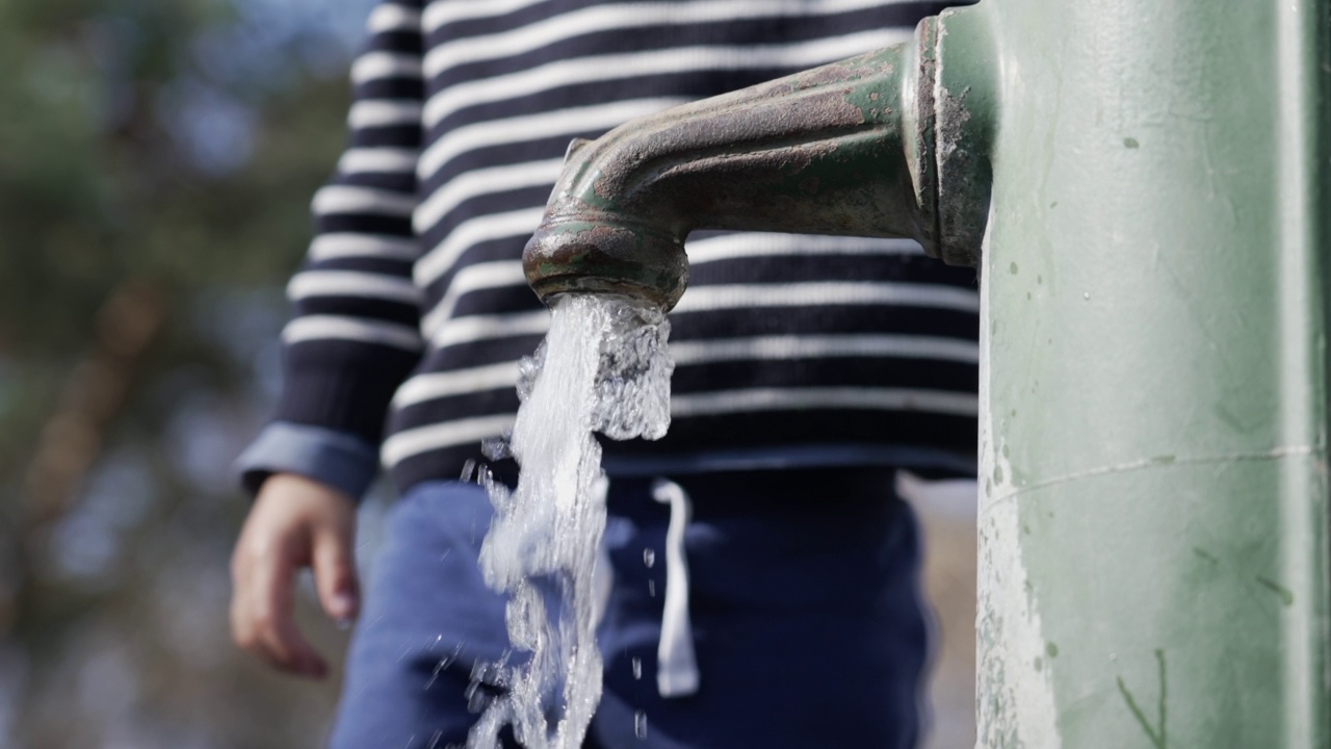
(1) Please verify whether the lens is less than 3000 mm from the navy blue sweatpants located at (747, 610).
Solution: yes
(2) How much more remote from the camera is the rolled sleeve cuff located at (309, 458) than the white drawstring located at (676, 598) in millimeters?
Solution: 183 mm
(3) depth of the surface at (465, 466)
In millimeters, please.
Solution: 1192 mm
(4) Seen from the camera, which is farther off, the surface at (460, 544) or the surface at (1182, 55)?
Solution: the surface at (460, 544)
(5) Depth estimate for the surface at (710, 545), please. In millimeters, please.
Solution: 1131 mm
